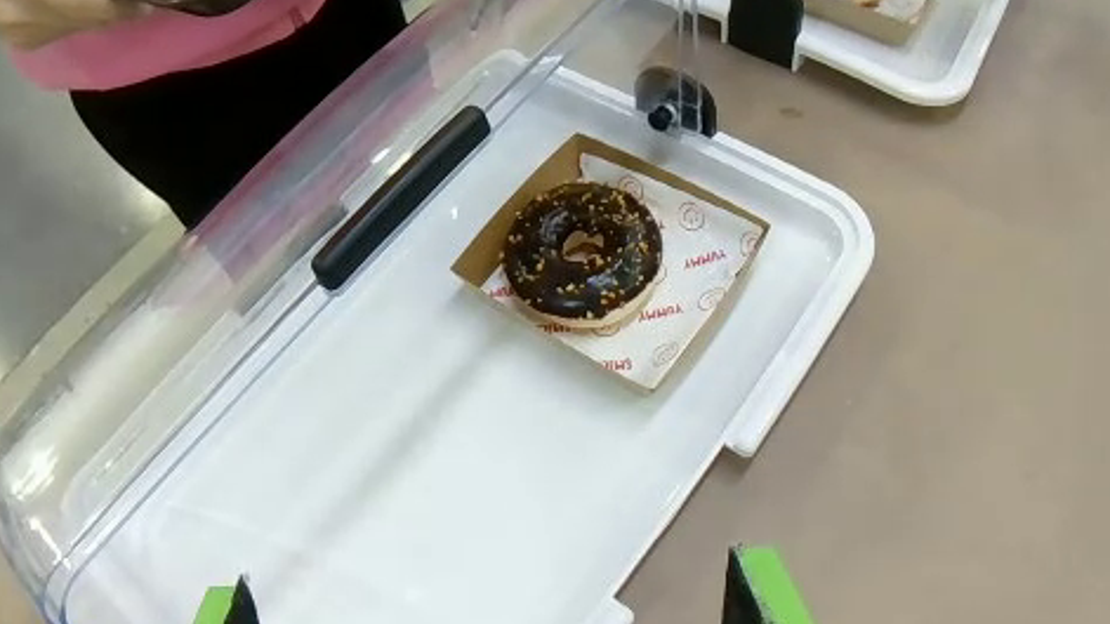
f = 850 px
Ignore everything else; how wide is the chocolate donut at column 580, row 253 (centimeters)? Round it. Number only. 9
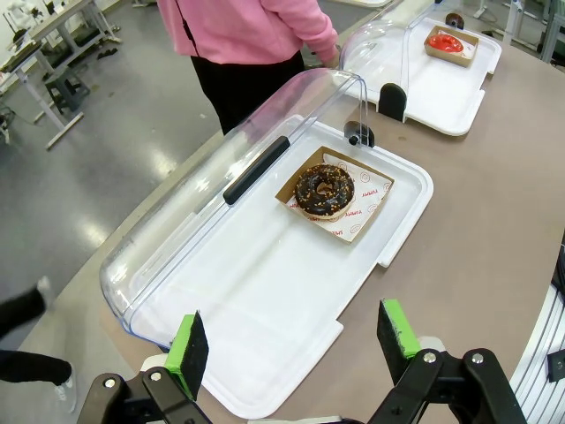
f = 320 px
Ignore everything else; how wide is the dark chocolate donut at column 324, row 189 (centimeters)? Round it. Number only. 9
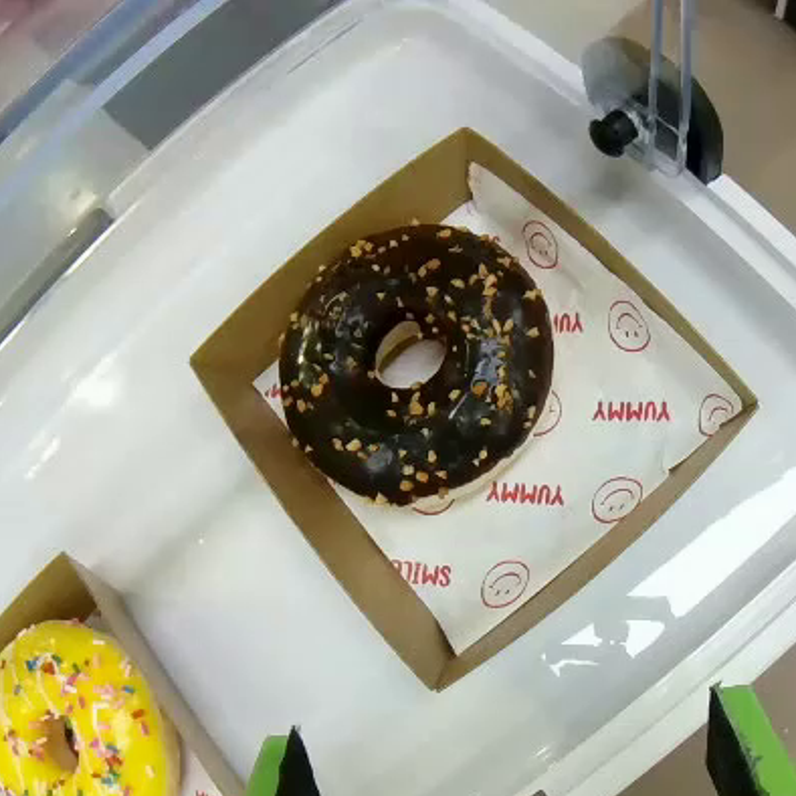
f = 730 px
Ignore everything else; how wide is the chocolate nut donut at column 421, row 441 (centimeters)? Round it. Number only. 9
